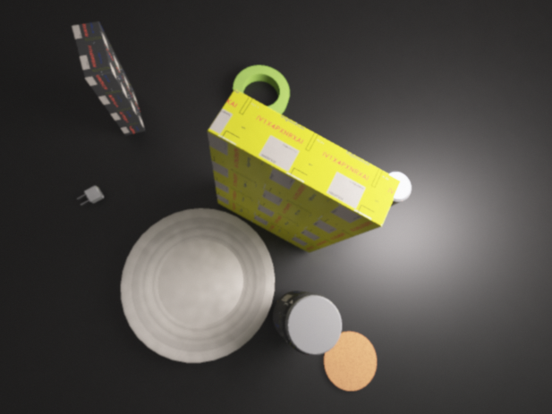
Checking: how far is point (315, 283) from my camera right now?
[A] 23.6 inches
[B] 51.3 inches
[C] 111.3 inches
A
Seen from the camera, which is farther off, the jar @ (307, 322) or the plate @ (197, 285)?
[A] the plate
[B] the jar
A
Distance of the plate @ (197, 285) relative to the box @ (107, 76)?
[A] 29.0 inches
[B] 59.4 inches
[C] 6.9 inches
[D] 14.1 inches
D
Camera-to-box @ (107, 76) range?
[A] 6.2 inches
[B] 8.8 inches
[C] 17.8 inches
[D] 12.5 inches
C
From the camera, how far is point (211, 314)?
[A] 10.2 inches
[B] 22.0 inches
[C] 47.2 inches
B
